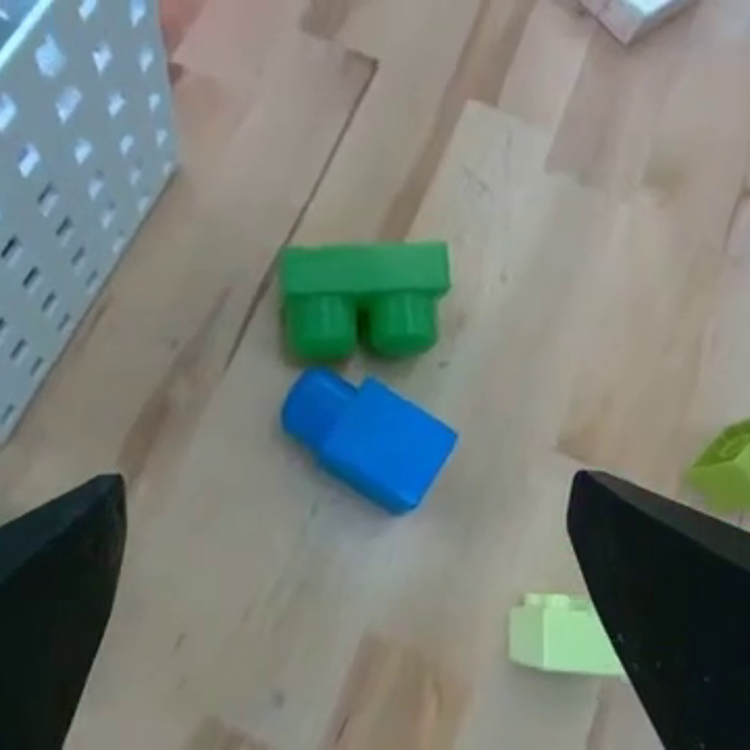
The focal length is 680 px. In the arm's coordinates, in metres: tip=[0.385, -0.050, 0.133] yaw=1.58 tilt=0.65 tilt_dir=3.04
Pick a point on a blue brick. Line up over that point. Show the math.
Blue brick: pixel (369, 440)
Where the gripper would land: (291, 549)
Error right in the picture ≈ 0.024 m
Error up in the picture ≈ 0.035 m
Picture right, in the arm's axes = (cos(yaw), sin(yaw)) = (cos(1.58), sin(1.58)) = (-0.009, 1.000)
Picture up, in the arm's axes = (-sin(yaw), cos(yaw)) = (-1.000, -0.009)
Move = error right · picture right + error up · picture up = 0.024 · (-0.009, 1.000) + 0.035 · (-1.000, -0.009) = (-0.035, 0.024) m
Target = tip + move = (0.385, -0.050) + (-0.035, 0.024) = (0.350, -0.026) m
Length of the move = √((-0.035)² + 0.024²) = 0.042 m
Already lined up (within 0.02 m)? 0.042 ≥ 0.02, so no
